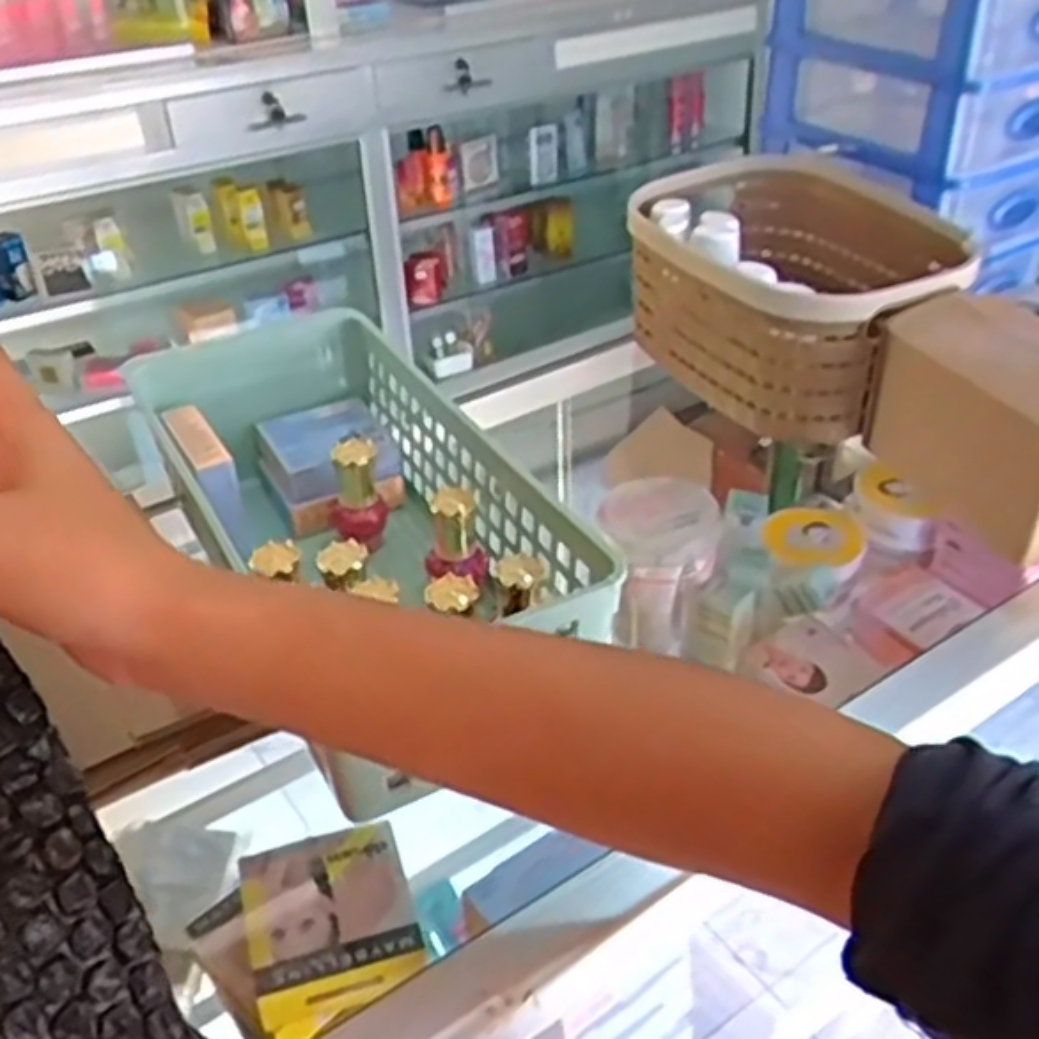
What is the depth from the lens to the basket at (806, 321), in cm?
72.4
